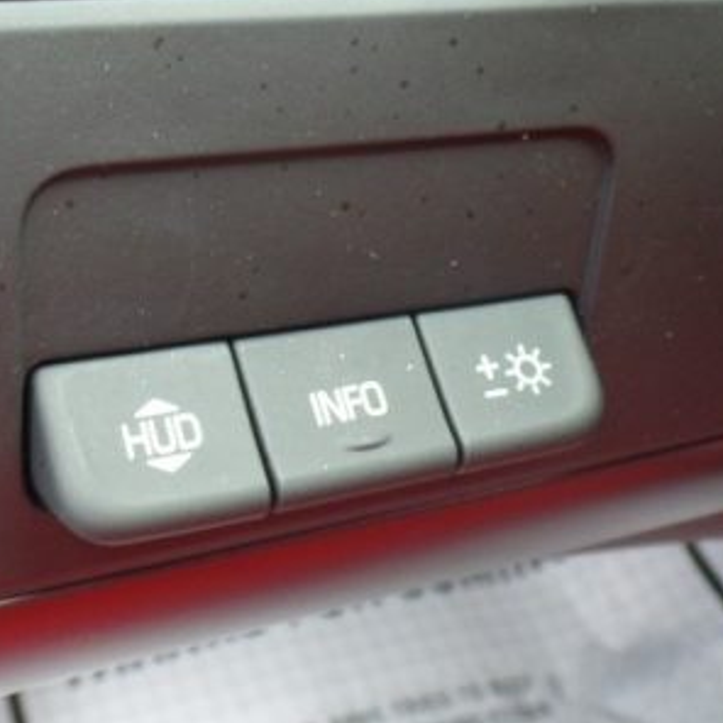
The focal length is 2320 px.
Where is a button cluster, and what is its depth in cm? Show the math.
Position in the image: (304, 414)
Opposite edges: (35, 462), (592, 365)
Apparent size = sqrt((592 - 35)^2 + (462 - 365)^2) = 565 px
Real size: about 6.8 cm
Depth = focal length * real size / apparent size = 2320 * 6.8 / 565 = 27.9 cm
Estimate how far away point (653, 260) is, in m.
0.302
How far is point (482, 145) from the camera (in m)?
0.286
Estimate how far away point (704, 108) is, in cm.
29.6
